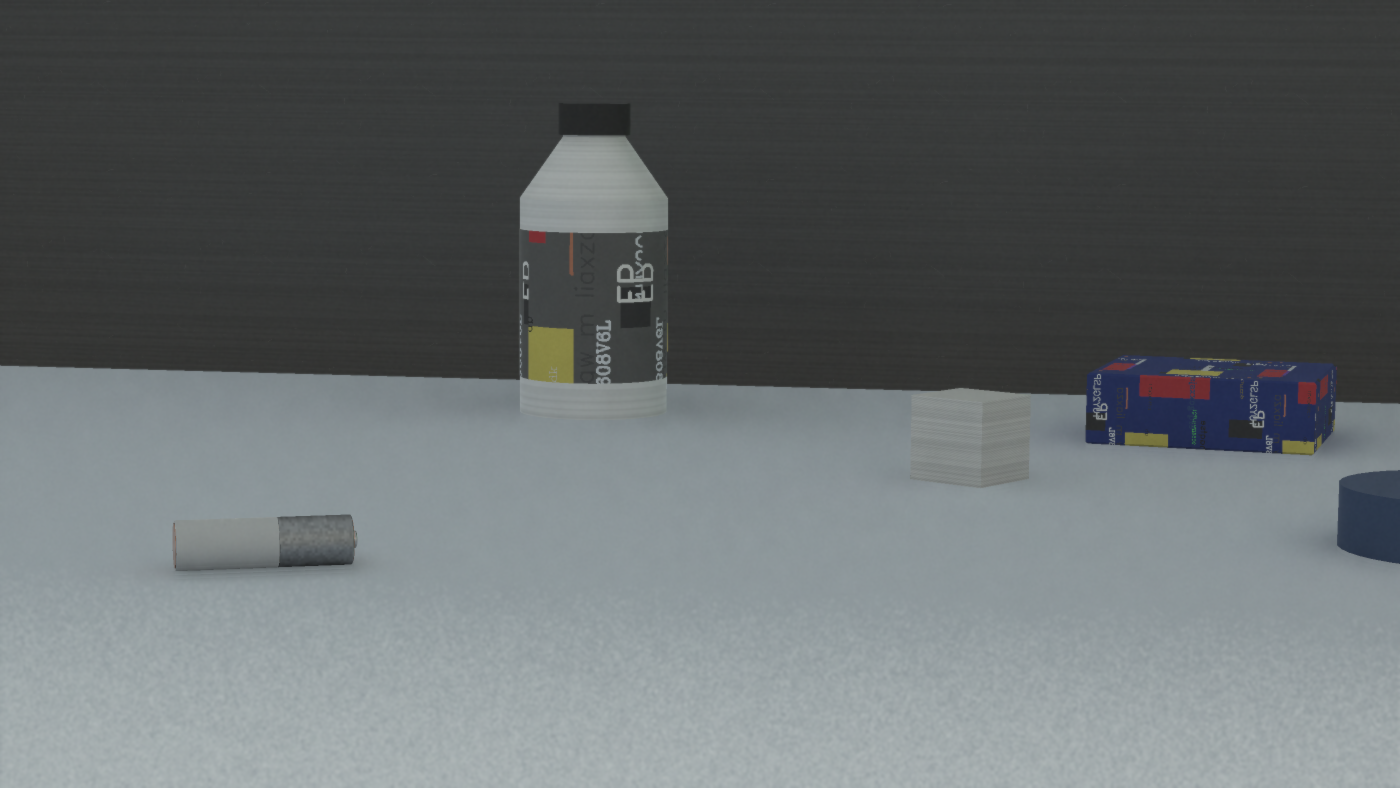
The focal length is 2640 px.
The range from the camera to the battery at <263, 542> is 743 mm.
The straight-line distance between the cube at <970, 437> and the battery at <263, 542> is 275 mm.
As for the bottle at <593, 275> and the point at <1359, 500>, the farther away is the bottle at <593, 275>.
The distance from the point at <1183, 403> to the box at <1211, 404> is 11 mm.
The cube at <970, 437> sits 911 mm from the camera.
